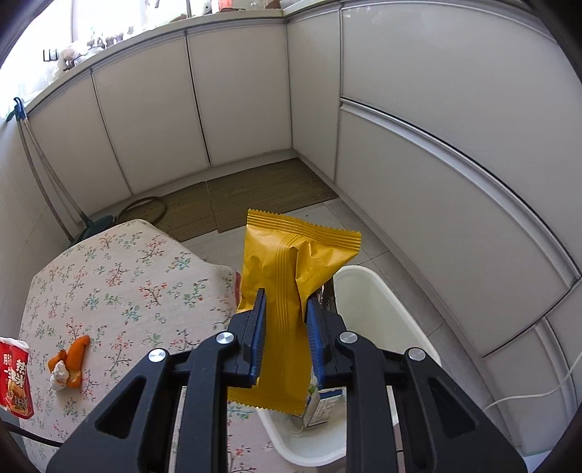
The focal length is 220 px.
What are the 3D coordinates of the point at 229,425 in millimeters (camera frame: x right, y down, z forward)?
(-60, 194, 171)

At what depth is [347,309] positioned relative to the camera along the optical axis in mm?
345

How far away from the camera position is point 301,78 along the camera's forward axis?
0.665 m

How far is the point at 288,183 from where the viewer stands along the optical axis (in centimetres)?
91.2

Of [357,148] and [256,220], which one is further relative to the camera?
[357,148]

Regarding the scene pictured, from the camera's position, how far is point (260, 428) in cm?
17.0

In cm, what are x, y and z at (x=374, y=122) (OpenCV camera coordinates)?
(20.8, -28.1, 45.3)

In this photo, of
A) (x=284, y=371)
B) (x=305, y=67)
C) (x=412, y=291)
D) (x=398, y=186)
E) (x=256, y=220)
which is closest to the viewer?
(x=284, y=371)

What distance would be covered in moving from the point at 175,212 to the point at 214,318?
0.703m

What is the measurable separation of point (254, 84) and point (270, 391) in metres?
0.937

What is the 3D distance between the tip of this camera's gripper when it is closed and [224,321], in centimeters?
17.4

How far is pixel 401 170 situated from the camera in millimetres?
439

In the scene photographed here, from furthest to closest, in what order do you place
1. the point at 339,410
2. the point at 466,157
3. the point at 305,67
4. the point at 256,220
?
the point at 305,67, the point at 339,410, the point at 466,157, the point at 256,220

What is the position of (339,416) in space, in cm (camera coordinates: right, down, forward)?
(10.5, 34.9, 33.8)

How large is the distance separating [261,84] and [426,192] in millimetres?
731

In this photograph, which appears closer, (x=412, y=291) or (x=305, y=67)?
(x=412, y=291)

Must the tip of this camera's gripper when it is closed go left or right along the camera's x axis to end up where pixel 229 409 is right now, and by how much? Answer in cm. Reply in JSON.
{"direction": "left", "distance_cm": 6.2}

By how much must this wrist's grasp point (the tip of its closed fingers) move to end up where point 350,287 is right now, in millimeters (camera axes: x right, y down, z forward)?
(92, 31, 186)

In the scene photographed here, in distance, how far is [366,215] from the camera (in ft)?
2.245

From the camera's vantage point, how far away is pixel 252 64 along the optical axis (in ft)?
2.155

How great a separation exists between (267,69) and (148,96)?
1.525 feet

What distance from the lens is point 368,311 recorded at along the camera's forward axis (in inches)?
12.57

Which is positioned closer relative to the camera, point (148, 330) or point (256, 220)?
point (256, 220)

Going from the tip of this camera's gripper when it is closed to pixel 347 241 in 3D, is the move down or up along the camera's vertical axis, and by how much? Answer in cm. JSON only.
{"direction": "up", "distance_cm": 3.6}

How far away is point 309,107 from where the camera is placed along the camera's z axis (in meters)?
0.707

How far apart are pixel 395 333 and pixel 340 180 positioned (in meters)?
0.550

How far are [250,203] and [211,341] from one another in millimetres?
789
